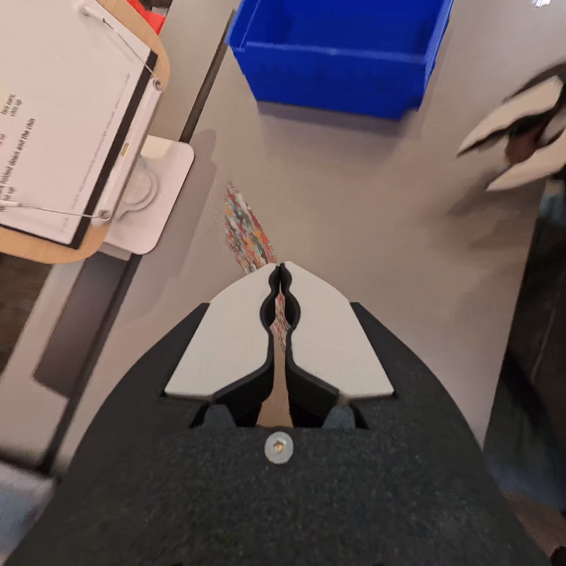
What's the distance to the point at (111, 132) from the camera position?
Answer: The point at (111, 132) sits about 30.1 cm away.
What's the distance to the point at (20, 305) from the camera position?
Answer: The point at (20, 305) sits about 132.3 cm away.
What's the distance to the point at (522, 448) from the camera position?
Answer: The point at (522, 448) sits about 37.1 cm away.
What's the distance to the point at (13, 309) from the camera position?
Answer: The point at (13, 309) sits about 132.6 cm away.
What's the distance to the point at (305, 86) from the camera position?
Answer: The point at (305, 86) sits about 38.0 cm away.
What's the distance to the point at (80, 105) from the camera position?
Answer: The point at (80, 105) sits about 27.9 cm away.
